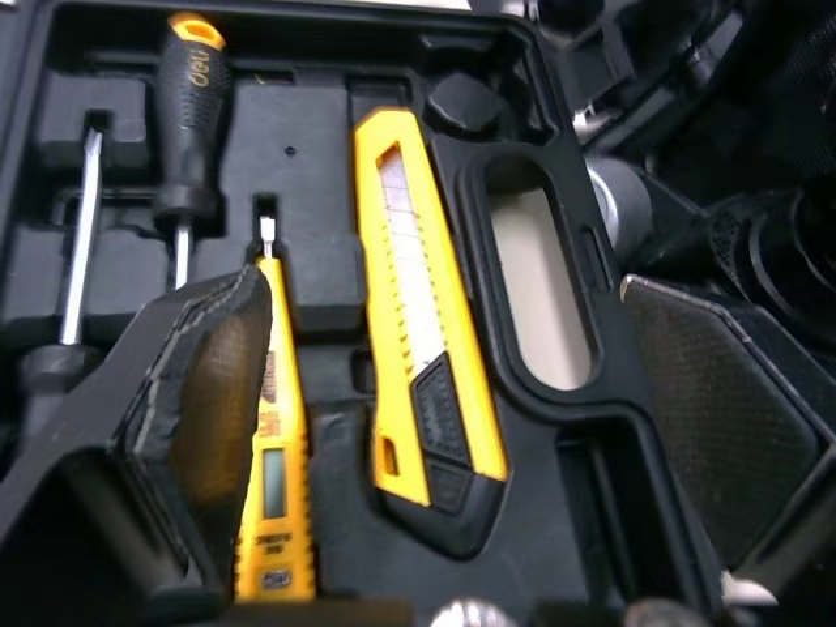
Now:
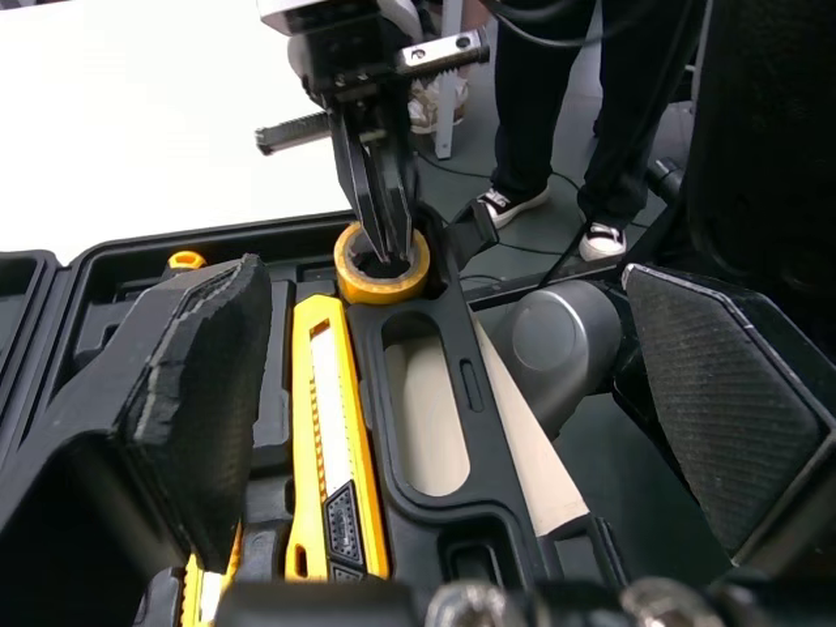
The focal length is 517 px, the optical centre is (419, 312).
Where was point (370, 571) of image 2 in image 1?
[478, 469]
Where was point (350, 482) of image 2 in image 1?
[444, 357]
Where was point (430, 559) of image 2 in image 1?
[548, 461]
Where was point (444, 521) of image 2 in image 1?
[565, 420]
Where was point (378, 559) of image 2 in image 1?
[488, 455]
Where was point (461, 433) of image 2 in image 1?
[571, 313]
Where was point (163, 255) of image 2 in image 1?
[164, 20]
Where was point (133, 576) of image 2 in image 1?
on the gripper
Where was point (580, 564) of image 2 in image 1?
hidden
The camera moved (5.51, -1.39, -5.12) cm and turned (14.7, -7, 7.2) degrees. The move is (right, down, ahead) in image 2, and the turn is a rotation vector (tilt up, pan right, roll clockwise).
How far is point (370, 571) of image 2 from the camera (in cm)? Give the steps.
Match in image 1: (478, 469)
Lens distortion: small
With the camera's turn undone = (478, 469) rotated by (-14.7, 7, -7.2) degrees = (586, 622)
Parallax in x = 586 - 370 = 216 px
Pixels from centre = 586 - 419 = 167 px
Depth = (focal length · move right - pixels from centre · move ahead) / parallax = (517 · 5.51 - 167 · (-5.12)) / 216 = (2848.67 - (-855.04)) / 216 = 3703.71 / 216 = 17.1 cm
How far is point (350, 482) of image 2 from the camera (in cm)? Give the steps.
Match in image 1: (444, 357)
Lens distortion: small
With the camera's turn undone = (444, 357) rotated by (-14.7, 7, -7.2) degrees = (526, 490)
Parallax in x = 526 - 350 = 176 px
Pixels from centre = 526 - 419 = 107 px
Depth = (focal length · move right - pixels from centre · move ahead) / parallax = (517 · 5.51 - 107 · (-5.12)) / 176 = (2848.67 - (-547.84)) / 176 = 3396.51 / 176 = 19.3 cm
